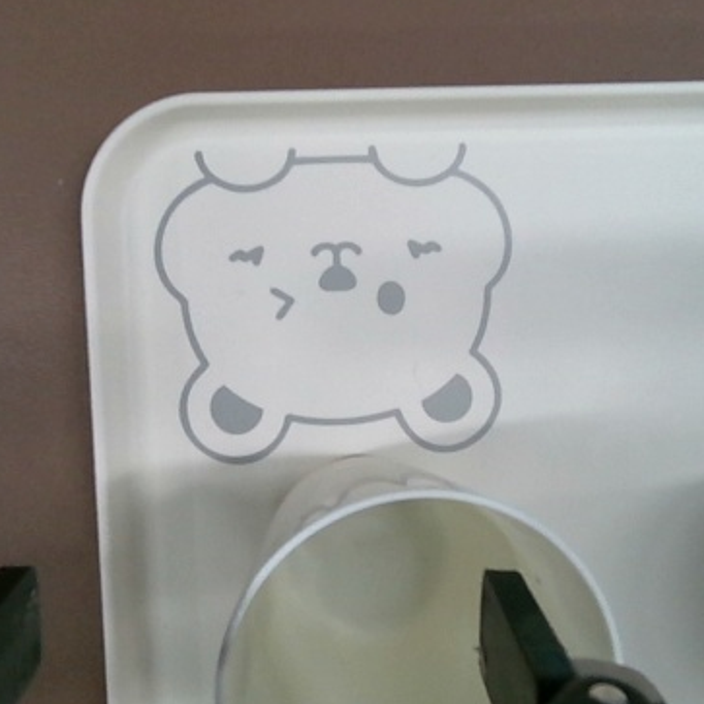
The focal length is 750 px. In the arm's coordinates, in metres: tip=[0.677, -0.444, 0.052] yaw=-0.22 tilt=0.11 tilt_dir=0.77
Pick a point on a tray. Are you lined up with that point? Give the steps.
Tray: pixel (621, 309)
Where the gripper would land: (260, 550)
Error right in the image: about 0.111 m
Error up in the image: about 0.065 m
Image right, in the arm's axes = (cos(yaw), sin(yaw)) = (cos(-0.22), sin(-0.22)) = (0.976, -0.218)
Image up, in the arm's axes = (-sin(yaw), cos(yaw)) = (0.218, 0.976)
Move = error right * image right + error up * image up = 0.111 * (0.976, -0.218) + 0.065 * (0.218, 0.976) = (0.123, 0.039) m
Target = tip + move = (0.677, -0.444) + (0.123, 0.039) = (0.800, -0.405) m
Length of the move = sqrt(0.123^2 + 0.039^2) = 0.129 m
Lined up (within 0.02 m)? 0.129 >= 0.02, so no
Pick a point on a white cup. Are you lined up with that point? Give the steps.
White cup: pixel (350, 677)
Where the gripper would land: (260, 550)
Error right in the image: about 0.025 m
Error up in the image: about -0.040 m
Image right, in the arm's axes = (cos(yaw), sin(yaw)) = (cos(-0.22), sin(-0.22)) = (0.976, -0.218)
Image up, in the arm's axes = (-sin(yaw), cos(yaw)) = (0.218, 0.976)
Move = error right * image right + error up * image up = 0.025 * (0.976, -0.218) + (-0.040) * (0.218, 0.976) = (0.016, -0.044) m
Target = tip + move = (0.677, -0.444) + (0.016, -0.044) = (0.693, -0.488) m
Length of the move = sqrt(0.016^2 + (-0.044)^2) = 0.047 m
Lined up (within 0.02 m)? 0.047 >= 0.02, so no
